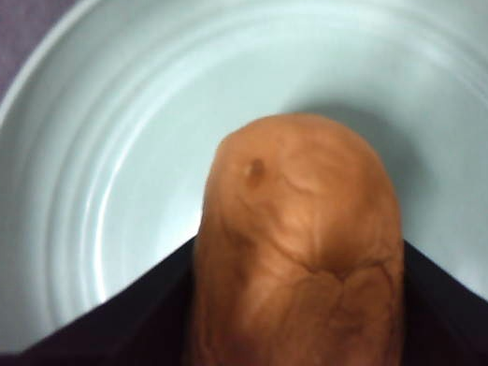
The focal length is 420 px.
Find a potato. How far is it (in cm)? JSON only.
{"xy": [299, 241], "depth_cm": 8.0}
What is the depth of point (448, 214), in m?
0.133
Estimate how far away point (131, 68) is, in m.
0.137
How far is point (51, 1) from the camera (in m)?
0.155
